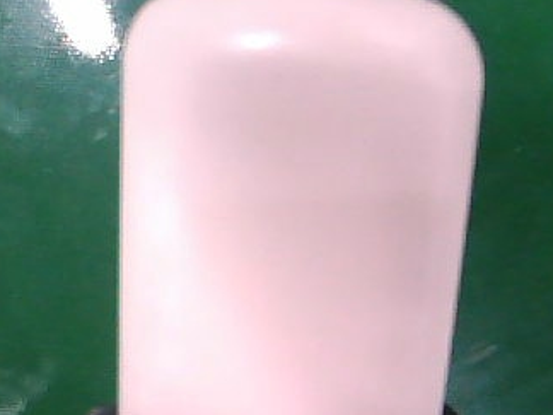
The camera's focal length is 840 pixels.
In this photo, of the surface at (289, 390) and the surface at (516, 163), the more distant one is the surface at (516, 163).
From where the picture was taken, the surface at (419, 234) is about 0.10 m away.
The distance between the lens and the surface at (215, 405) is 0.10 m.
